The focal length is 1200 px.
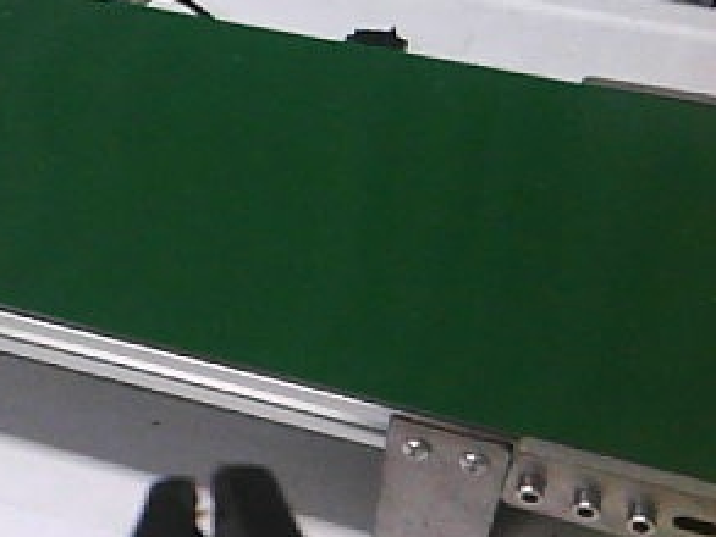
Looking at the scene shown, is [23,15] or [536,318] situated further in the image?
[23,15]

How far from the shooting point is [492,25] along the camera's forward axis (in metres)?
0.554

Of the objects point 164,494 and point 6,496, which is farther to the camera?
point 6,496

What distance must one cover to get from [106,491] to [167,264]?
0.273 feet

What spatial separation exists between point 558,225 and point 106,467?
0.540 ft

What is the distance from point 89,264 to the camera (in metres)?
0.357

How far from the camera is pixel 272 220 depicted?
0.374 meters

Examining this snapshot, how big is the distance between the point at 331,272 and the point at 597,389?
0.268 feet

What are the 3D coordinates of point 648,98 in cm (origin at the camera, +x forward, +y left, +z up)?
(41.8, -9.6, 5.7)

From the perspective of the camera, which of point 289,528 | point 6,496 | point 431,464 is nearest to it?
point 289,528

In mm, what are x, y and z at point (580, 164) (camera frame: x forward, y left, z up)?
(397, -70, 33)

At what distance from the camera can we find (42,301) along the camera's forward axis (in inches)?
13.65

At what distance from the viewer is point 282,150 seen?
394 millimetres

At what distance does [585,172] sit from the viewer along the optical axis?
0.395m

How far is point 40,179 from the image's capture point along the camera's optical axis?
37.9 centimetres

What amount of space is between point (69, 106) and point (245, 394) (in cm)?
12.9

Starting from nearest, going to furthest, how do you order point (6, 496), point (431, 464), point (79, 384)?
point (431, 464)
point (6, 496)
point (79, 384)

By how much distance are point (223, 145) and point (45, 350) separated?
3.66 inches

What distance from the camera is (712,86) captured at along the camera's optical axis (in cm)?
53.4

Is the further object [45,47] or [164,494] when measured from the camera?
[45,47]

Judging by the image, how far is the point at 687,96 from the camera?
1.379ft

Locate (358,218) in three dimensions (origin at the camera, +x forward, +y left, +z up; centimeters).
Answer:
(37.6, 0.0, 1.6)
